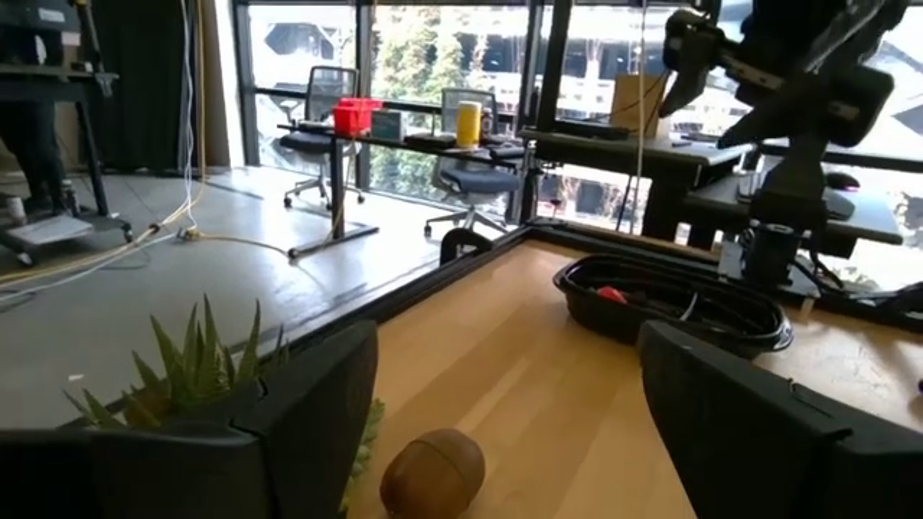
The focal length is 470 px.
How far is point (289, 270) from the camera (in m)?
2.451
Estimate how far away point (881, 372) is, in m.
0.486
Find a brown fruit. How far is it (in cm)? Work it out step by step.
Position in the image: (433, 473)
Edges: (384, 473), (485, 473)
Span in the image = 485 - 384 = 101 px
Real span ≈ 6.0 cm
Distance = focal length * real span / span in the image = 470 * 6.0 / 101 = 27.9 cm
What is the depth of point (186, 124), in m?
3.539
